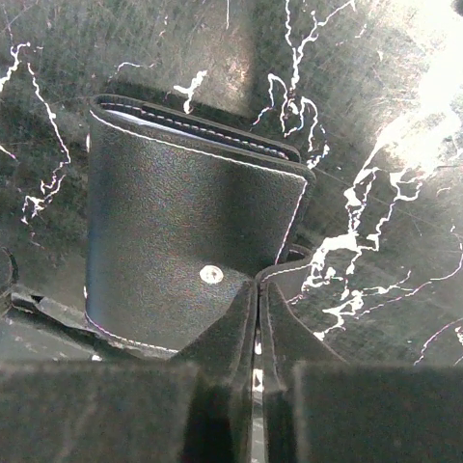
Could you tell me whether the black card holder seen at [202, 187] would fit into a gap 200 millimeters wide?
yep
